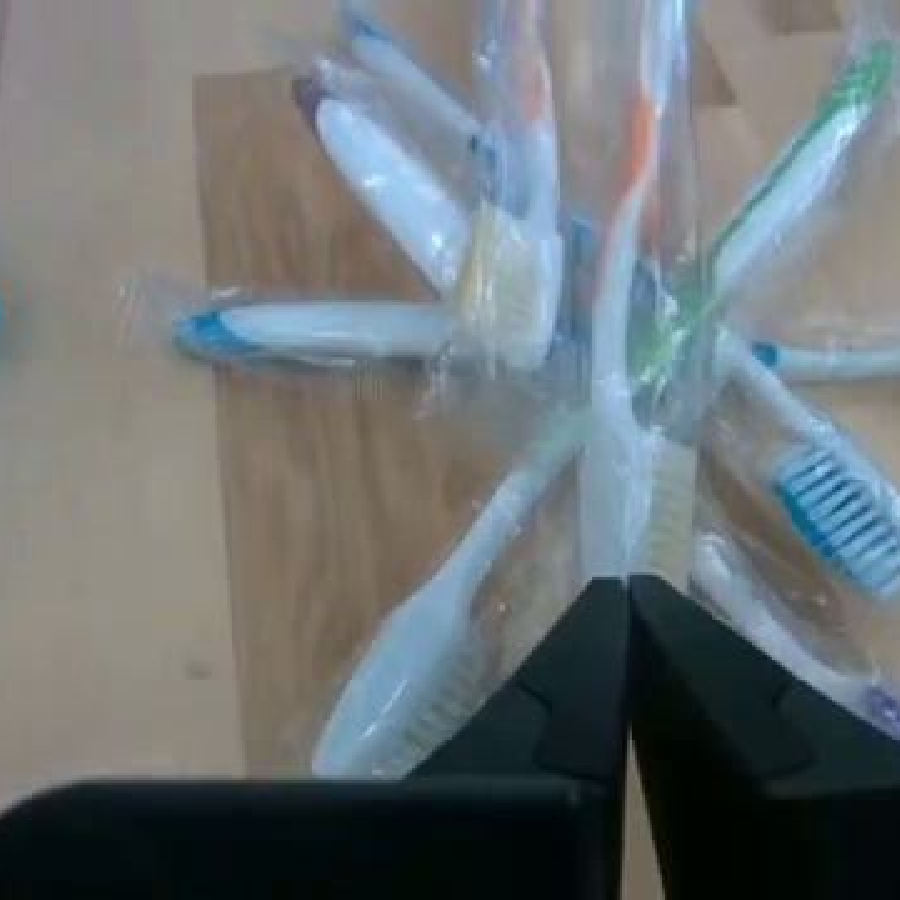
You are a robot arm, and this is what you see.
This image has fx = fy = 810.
> Teleop here, how wide is the white toothbrush located at (393, 183) so I can set the jaws?
0.5 inches.
> Let me know the depth of the white toothbrush located at (393, 183).
6.1 inches.
